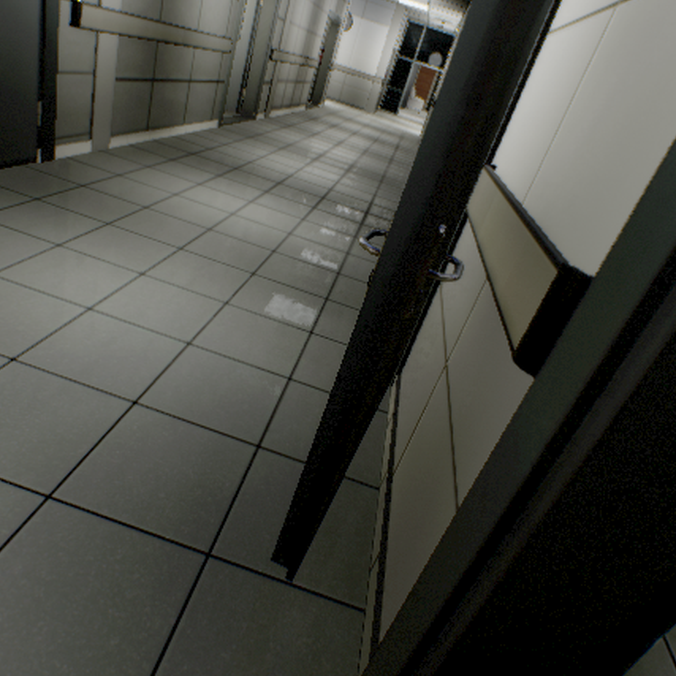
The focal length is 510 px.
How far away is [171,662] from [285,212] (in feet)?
12.8

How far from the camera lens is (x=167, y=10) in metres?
4.90

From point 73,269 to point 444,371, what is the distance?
2.05 m

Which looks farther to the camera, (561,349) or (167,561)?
(167,561)

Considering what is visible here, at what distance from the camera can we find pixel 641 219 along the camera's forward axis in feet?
2.21

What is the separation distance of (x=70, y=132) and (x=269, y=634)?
4.23 meters

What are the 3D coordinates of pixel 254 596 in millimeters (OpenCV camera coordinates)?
(-235, 717, 1416)

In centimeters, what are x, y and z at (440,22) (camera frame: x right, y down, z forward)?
(345, -1063, 1698)

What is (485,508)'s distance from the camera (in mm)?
859

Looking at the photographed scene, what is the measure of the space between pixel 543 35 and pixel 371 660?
80.4 inches

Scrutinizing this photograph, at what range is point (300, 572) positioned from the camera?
59.9 inches

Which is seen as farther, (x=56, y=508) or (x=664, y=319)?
(x=56, y=508)

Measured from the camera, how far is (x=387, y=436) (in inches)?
84.7

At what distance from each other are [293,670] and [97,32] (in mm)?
4643

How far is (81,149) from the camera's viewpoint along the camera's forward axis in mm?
4294

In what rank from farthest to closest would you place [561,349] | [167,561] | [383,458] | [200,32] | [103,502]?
[200,32] → [383,458] → [103,502] → [167,561] → [561,349]

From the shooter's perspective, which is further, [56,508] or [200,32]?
[200,32]

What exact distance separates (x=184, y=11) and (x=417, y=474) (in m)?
5.66

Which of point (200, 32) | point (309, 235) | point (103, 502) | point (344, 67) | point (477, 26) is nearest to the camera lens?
point (477, 26)

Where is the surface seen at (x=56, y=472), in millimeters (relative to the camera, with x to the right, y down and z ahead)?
(-875, 416, 1556)

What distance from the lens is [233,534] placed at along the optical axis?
156 centimetres

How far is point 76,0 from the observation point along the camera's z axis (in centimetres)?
361

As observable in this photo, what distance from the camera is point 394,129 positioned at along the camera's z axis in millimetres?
15180
